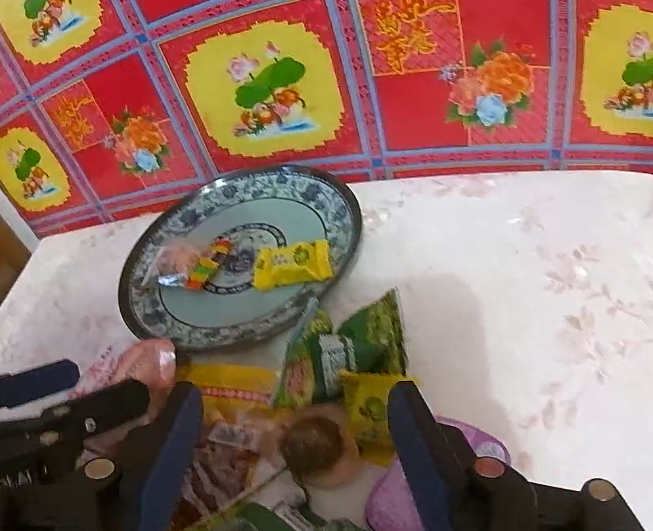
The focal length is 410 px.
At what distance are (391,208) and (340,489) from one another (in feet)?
0.611

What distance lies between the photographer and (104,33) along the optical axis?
0.789ft

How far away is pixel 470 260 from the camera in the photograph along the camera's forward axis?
229 mm

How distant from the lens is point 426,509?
0.075 metres

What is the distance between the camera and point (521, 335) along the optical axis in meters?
0.187

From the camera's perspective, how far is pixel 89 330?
10.38 inches

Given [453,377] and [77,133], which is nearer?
[453,377]

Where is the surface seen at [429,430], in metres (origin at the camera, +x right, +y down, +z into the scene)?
(0.025, 0.038, 0.087)

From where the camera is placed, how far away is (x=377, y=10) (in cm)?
22.3

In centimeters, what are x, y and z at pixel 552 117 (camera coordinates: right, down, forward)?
(17.1, -11.2, 25.5)

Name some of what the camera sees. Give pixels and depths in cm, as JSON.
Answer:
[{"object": "round brown-topped snack", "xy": [316, 444], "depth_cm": 16.4}, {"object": "purple packet", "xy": [395, 507], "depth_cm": 13.5}]

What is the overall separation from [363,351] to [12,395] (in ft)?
0.632

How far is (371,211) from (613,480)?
0.224 m

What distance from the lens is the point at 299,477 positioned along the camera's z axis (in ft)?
0.531

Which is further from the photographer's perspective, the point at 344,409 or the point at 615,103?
the point at 615,103

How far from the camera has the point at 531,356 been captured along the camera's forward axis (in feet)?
0.584

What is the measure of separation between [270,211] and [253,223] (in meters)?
0.015

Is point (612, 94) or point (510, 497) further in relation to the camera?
point (612, 94)
